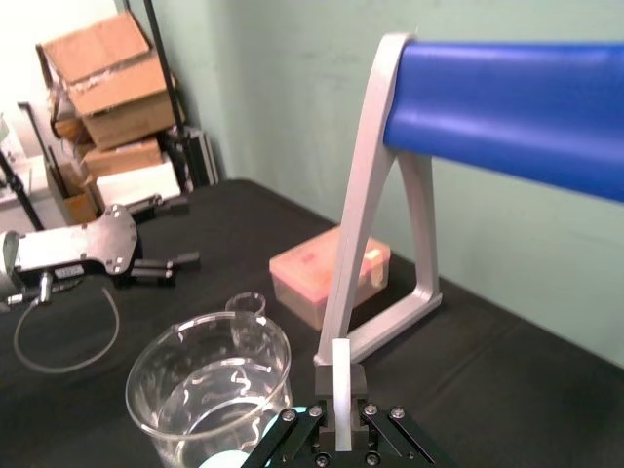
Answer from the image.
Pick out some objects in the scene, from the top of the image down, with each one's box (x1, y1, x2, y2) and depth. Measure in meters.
- cardboard box: [43, 13, 176, 149]; 1.491 m
- cardboard box: [81, 138, 163, 177]; 1.530 m
- pink lidded plastic box: [269, 226, 391, 330]; 0.407 m
- small clear glass: [225, 292, 266, 316]; 0.397 m
- clear glass beaker: [126, 312, 292, 468]; 0.269 m

